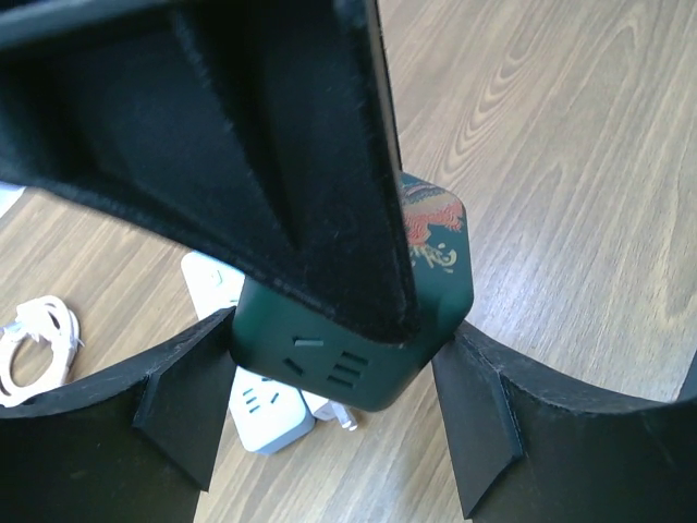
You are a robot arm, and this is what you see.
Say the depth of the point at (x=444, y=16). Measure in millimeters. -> I'd say 433 mm.
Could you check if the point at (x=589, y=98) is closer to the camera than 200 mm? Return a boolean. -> False
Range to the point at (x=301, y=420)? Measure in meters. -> Approximately 0.258 m.
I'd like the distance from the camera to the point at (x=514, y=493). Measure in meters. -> 0.087 m.
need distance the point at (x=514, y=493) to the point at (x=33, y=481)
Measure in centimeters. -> My estimate is 8.5 cm.
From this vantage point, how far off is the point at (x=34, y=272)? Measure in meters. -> Somewhere near 0.461 m.
